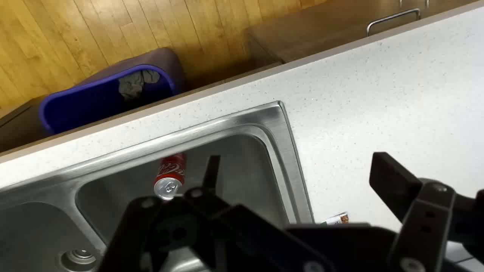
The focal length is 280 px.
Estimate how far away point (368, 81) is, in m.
0.449
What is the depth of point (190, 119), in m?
0.442
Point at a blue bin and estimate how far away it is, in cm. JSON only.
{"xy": [89, 102], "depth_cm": 94.1}
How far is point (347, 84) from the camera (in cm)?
44.8
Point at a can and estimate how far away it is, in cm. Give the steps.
Position in the image: (170, 176)
Endpoints: (158, 171), (184, 180)
Span in pixels = √((184 − 158)² + (180 − 171)²) = 28 px
True span ≈ 5.3 cm
Distance = focal length × true span ÷ span in pixels = 280 × 5.3 ÷ 28 = 53.0 cm
